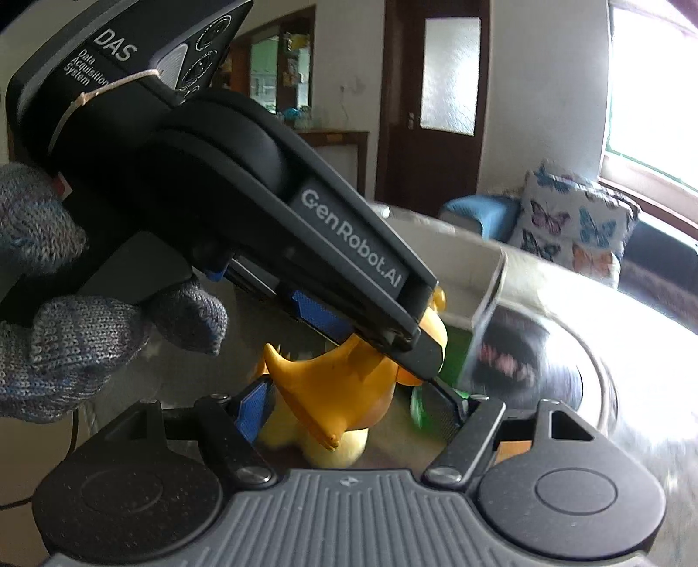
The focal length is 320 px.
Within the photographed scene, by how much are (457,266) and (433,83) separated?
7.800 feet

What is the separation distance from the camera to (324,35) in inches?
83.48

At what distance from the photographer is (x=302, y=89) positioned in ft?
9.033

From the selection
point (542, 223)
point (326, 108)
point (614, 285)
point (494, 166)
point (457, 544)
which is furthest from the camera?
point (326, 108)

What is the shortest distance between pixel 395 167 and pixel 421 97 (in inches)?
24.50

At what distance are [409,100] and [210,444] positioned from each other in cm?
269.7

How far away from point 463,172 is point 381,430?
223.3cm

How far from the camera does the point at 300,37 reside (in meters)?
2.390

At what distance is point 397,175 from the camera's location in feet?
7.993

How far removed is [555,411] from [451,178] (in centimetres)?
235.8

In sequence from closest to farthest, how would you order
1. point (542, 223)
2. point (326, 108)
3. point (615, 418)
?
point (615, 418), point (542, 223), point (326, 108)

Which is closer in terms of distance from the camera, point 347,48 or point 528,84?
point 528,84

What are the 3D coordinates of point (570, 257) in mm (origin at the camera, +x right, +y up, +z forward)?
(997, 192, 1200)

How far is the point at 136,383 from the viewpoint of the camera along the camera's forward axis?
23.6 cm

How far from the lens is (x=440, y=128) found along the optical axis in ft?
7.094

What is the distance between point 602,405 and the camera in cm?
22.8

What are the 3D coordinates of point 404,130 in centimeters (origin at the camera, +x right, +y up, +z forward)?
(44.8, 134.7, 230.1)

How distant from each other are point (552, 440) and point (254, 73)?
4.492 m

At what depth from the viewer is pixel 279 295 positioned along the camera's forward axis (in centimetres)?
14.6

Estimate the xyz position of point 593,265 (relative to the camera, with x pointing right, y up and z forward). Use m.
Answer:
(1.085, 0.153, 1.129)

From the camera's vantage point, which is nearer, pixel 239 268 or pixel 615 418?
pixel 239 268

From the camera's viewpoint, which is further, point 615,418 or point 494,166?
point 494,166

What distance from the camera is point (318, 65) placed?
231.4cm
